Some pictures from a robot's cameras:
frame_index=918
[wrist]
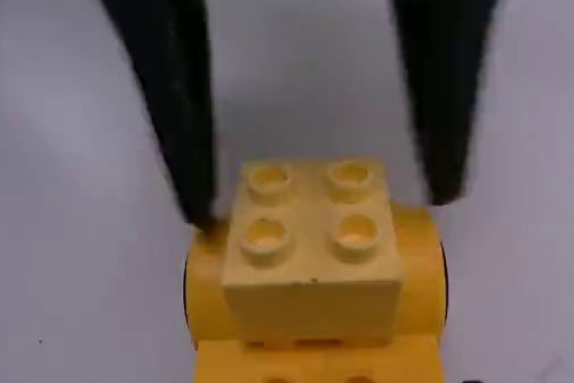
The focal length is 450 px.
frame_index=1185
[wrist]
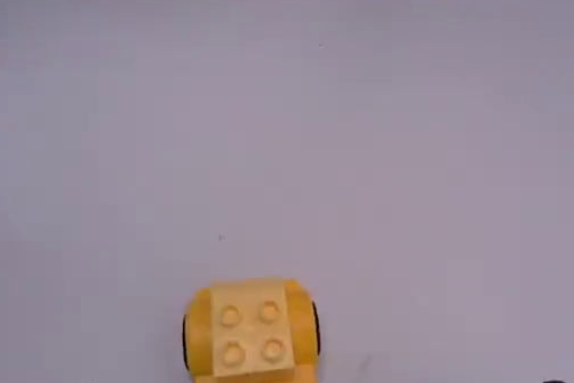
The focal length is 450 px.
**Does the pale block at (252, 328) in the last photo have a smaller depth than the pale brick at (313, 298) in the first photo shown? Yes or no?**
no

